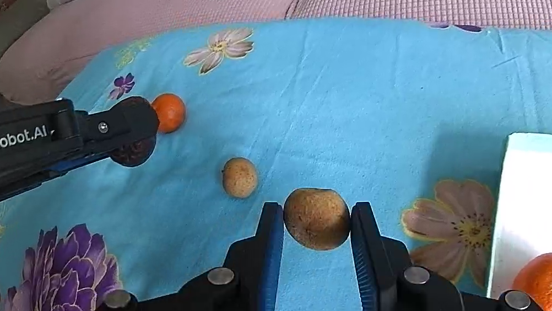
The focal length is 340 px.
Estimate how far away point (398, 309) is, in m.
0.070
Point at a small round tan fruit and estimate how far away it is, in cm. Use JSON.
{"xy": [315, 215], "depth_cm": 11.7}
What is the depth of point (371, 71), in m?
0.272
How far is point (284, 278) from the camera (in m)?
0.173
